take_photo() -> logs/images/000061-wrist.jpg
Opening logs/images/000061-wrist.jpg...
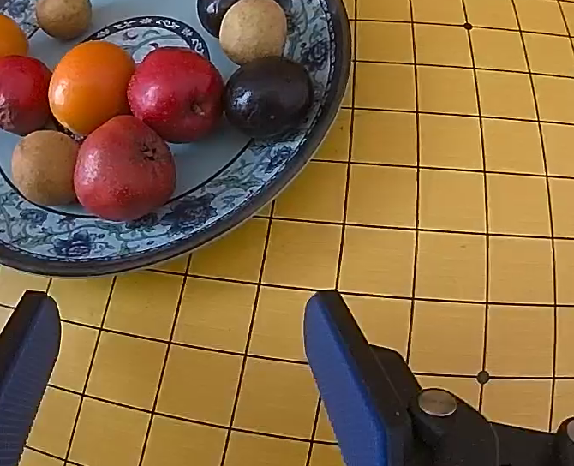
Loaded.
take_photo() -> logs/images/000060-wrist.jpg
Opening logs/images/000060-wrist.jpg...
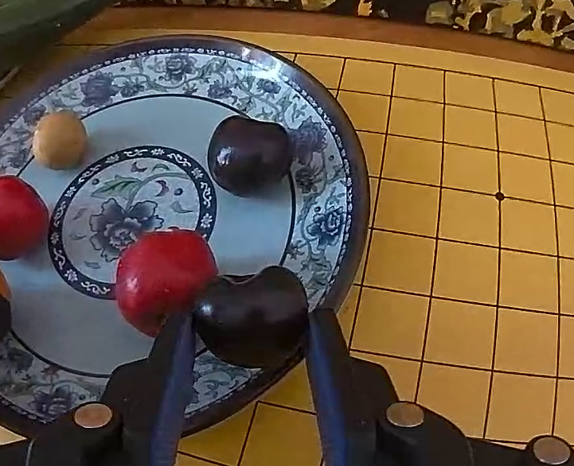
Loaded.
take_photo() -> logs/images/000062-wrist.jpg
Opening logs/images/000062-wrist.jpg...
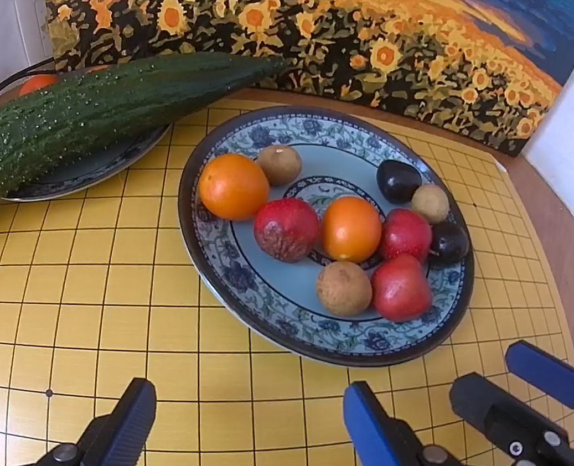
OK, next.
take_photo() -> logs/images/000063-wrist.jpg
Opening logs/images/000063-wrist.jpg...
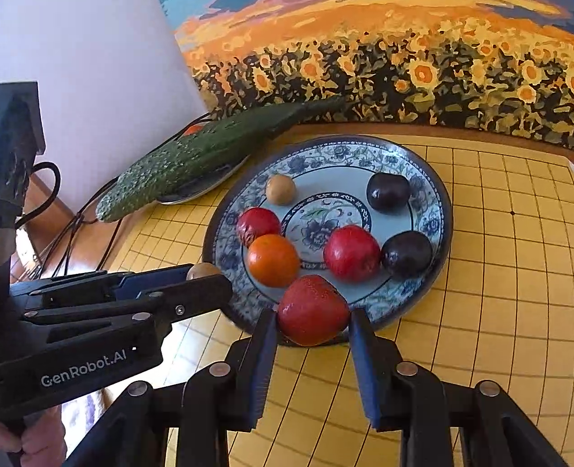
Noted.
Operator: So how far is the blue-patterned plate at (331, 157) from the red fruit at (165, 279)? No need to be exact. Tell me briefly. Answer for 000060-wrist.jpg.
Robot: Approximately 7 cm.
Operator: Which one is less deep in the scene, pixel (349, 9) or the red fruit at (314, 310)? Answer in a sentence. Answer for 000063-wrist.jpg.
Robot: The nearer one is the red fruit at (314, 310).
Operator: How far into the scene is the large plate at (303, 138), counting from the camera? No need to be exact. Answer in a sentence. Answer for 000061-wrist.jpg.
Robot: Its depth is about 16 cm.
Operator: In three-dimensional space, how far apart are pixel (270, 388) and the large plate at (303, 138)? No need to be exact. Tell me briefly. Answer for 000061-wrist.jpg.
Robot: Straight line: 8 cm.
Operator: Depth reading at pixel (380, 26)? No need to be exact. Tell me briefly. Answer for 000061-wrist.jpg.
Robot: Approximately 20 cm.
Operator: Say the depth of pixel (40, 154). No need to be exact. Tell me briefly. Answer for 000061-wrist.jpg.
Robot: 16 cm from the camera.
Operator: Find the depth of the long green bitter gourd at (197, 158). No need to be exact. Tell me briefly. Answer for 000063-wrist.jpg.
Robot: 25 cm from the camera.
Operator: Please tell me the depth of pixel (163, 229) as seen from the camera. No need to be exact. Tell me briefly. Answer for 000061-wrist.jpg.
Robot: About 16 cm.
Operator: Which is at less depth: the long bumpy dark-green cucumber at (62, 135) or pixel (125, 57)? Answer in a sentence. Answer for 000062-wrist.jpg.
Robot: The long bumpy dark-green cucumber at (62, 135) is closest.
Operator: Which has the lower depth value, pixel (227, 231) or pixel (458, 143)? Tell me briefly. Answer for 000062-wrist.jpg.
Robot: Looks like pixel (227, 231).
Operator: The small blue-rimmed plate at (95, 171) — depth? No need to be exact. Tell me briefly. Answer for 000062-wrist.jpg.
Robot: About 18 cm.
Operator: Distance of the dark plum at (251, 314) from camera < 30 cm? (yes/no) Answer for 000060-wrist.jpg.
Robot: yes
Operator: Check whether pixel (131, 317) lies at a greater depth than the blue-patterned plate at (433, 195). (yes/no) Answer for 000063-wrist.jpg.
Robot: no
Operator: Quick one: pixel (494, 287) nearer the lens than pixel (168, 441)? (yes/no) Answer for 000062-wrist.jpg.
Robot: no
